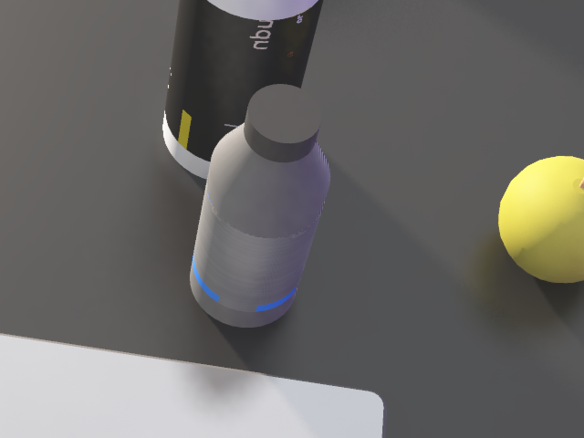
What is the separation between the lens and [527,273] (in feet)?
2.29

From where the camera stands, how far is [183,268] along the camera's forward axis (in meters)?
0.67

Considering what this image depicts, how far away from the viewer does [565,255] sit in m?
0.66

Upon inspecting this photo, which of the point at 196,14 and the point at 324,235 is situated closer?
the point at 196,14

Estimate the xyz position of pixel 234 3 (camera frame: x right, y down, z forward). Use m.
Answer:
(-0.024, -0.091, 0.593)

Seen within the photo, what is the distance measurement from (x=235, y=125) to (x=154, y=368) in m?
0.12

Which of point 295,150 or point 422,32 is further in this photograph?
point 422,32

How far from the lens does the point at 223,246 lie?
60.8 cm

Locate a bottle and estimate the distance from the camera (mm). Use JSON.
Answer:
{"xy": [260, 210], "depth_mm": 579}

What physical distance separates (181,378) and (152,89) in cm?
17.2

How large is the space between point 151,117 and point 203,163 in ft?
0.15

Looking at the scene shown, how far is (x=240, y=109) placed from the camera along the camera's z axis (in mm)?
651

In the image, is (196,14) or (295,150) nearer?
(295,150)

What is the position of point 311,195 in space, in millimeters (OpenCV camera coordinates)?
(8, -10, 584)

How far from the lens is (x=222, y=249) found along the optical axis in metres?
0.61

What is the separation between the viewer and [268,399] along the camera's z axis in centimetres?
62.4

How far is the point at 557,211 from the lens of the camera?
65.5cm

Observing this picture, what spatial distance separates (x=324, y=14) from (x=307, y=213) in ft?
0.71
